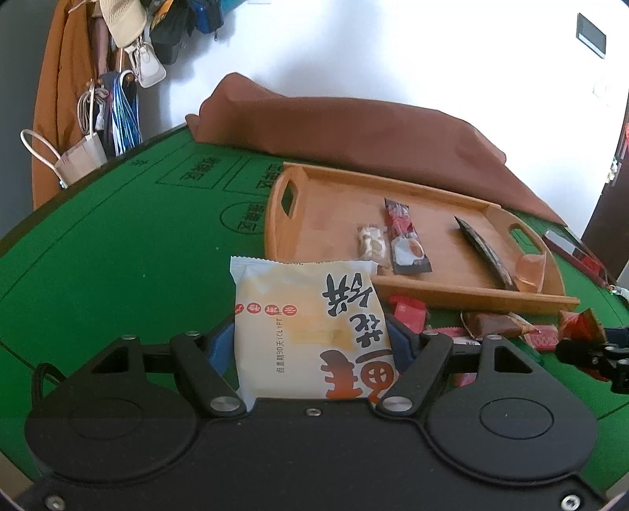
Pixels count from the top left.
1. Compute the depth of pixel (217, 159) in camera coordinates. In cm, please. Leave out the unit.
48.8
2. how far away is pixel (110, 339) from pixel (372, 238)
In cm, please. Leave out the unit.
24.7
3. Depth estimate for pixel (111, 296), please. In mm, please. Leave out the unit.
204
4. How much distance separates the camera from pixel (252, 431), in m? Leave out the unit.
0.051
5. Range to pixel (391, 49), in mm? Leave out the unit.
791
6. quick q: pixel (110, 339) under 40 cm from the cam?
Yes
